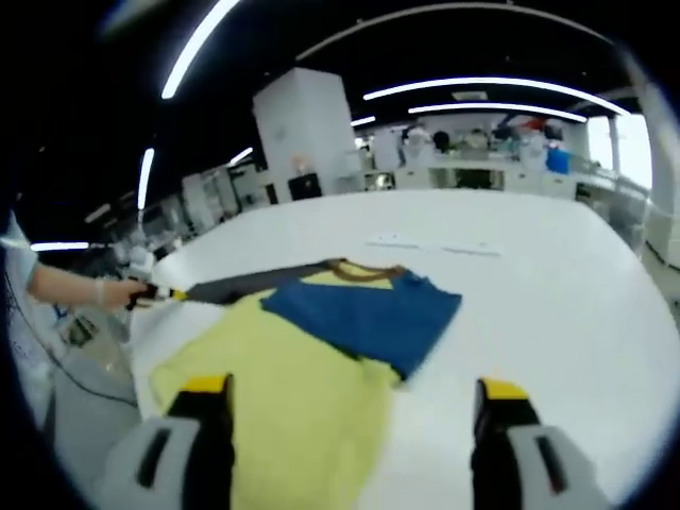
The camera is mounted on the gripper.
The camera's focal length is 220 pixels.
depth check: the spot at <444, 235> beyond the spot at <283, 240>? no
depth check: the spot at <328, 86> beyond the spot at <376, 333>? yes
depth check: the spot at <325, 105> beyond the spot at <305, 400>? yes
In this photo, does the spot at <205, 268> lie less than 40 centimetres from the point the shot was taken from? no
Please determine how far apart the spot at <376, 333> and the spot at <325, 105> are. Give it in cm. 325.5 centimetres
